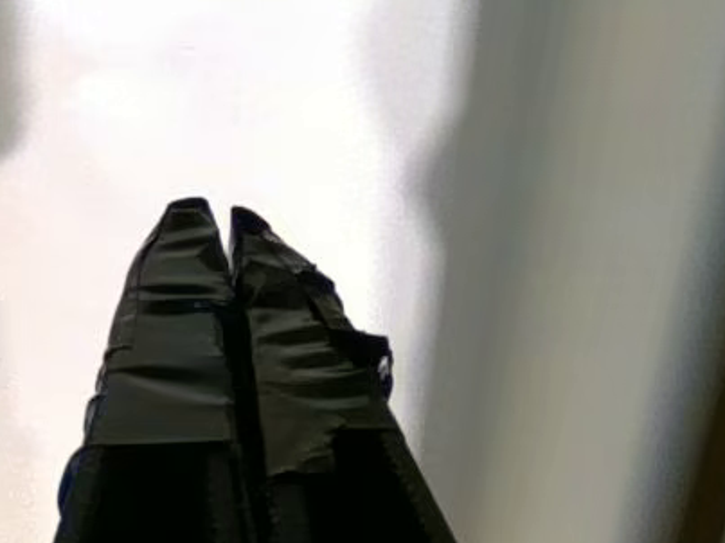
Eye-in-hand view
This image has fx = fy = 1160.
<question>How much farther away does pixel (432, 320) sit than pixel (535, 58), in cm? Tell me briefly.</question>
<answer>Just about 4.2 cm.</answer>
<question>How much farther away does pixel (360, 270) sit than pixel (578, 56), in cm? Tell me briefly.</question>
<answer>Just about 4.1 cm.</answer>
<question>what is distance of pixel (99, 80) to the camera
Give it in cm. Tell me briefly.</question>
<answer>That's 24.8 cm.</answer>
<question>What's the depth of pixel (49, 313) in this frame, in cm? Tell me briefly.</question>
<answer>Approximately 27.2 cm.</answer>
